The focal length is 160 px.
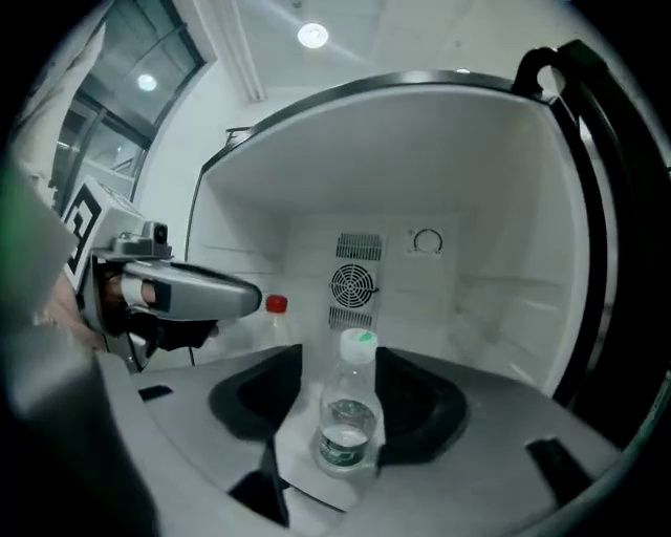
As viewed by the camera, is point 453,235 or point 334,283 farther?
point 334,283

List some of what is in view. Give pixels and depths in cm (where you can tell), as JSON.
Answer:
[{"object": "red-capped bottle", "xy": [276, 307], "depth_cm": 21.5}, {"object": "clear bottle", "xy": [349, 414]}]

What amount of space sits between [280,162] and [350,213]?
0.16 meters

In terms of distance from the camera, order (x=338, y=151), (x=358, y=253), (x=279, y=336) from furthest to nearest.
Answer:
(x=358, y=253), (x=279, y=336), (x=338, y=151)

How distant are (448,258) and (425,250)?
1.54 inches

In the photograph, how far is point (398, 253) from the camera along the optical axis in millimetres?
257

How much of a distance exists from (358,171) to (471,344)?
254 millimetres

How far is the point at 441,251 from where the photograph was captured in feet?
0.73

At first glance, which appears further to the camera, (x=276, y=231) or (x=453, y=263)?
(x=276, y=231)

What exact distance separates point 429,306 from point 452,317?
1.56 inches

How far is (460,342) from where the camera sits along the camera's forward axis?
6.93 inches

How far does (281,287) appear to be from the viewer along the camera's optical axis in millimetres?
366

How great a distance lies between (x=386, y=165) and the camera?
145 millimetres

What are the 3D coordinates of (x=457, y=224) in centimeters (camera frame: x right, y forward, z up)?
(19.1, 20.9, 7.0)

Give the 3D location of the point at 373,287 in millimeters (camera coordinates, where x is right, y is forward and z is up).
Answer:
(65, 271, -33)

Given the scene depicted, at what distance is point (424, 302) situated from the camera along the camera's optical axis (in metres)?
0.23

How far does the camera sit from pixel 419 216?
238mm

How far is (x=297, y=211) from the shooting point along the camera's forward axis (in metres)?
0.31
